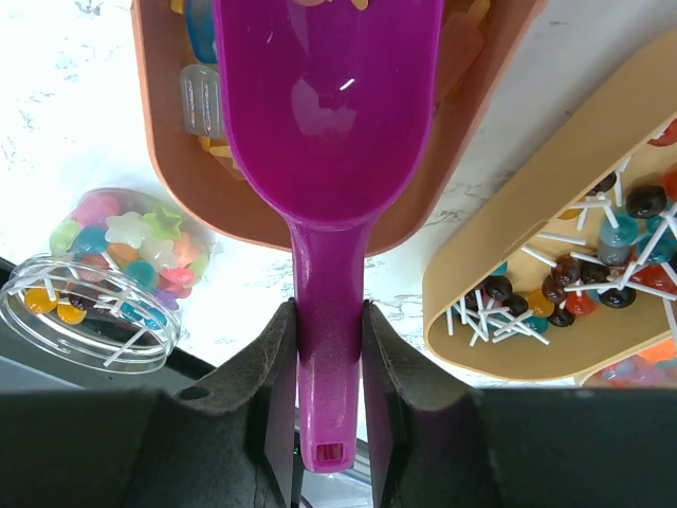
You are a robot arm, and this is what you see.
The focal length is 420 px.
pixel (67, 221) or pixel (204, 315) in front - Pixel (67, 221).
distance camera to pixel (391, 427) - 0.064 m.
depth at pixel (279, 419) - 0.084 m.
line length pixel (391, 427) to pixel (372, 188) - 0.069 m.
3D dist pixel (279, 419) to pixel (67, 221) - 0.184 m.
estimated 3D distance, pixel (204, 315) to pixel (613, 249) - 0.255 m.
pixel (613, 249) z distance from camera - 0.192 m.
